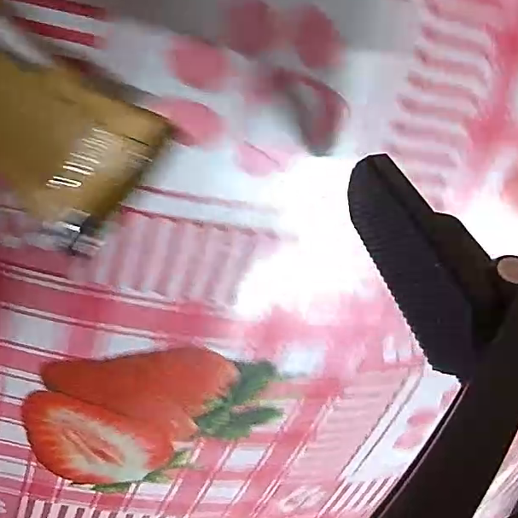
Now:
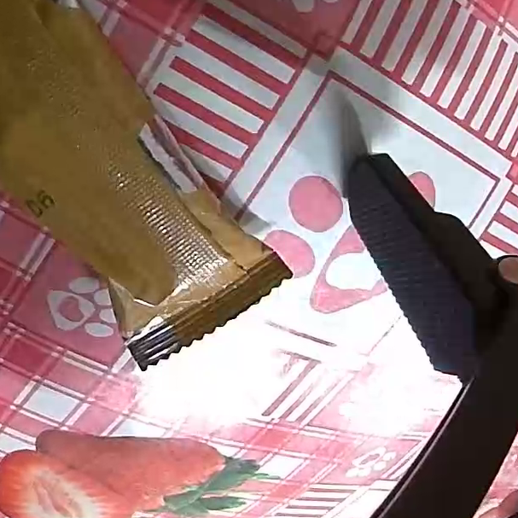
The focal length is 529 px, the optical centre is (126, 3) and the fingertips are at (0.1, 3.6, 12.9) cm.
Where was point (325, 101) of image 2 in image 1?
out of view
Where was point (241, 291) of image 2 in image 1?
[145, 164]
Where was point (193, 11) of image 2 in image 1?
out of view
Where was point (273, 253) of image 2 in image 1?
[164, 119]
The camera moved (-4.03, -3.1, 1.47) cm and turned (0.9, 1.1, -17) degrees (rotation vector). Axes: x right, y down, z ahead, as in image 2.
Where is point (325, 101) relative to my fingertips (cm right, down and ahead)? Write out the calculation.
In image 1: out of view, so can't triangulate
Depth ≈ 12.5 cm
Right of the camera ≈ 5.0 cm
Down from the camera ≈ 2.5 cm
Offset = (right, down, depth) − fingertips = (5.0, 2.5, 12.5) − (0.1, 3.6, 12.9) = (4.9, -1.1, -0.4) cm
Would closing now pinch that exact spot? maybe
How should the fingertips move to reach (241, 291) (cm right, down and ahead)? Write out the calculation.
In image 1: (145, 164)
Lens distortion: too large to triangulate
Depth ≈ 11.9 cm
Right of the camera ≈ 2.9 cm
Down from the camera ≈ 7.4 cm
Offset = (right, down, depth) − fingertips = (2.9, 7.4, 11.9) − (0.1, 3.6, 12.9) = (2.8, 3.8, -1.0) cm
Would closing now pinch that exact spot? no
